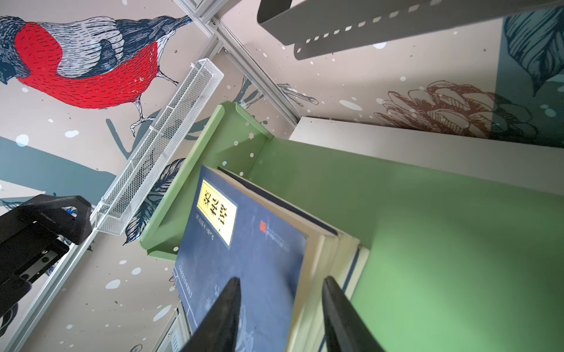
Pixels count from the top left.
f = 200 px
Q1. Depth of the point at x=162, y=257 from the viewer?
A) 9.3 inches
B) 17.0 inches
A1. A

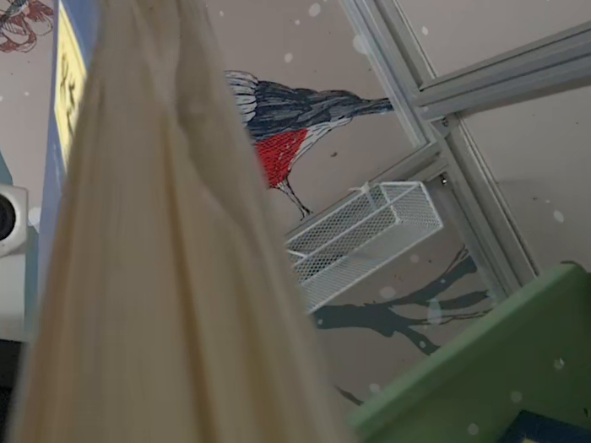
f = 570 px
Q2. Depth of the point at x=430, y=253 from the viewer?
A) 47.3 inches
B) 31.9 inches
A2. B

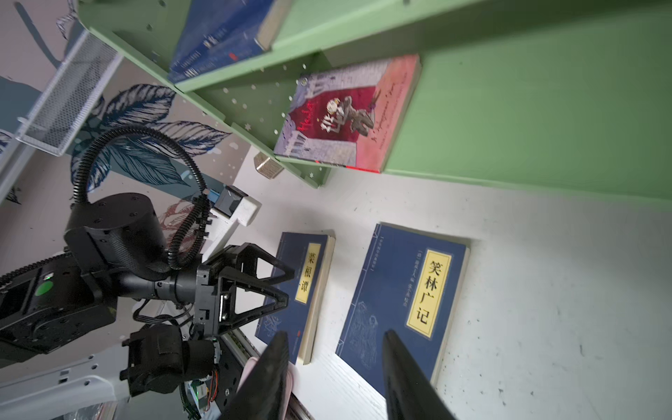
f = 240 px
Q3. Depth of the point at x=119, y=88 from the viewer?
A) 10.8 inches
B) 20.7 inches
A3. B

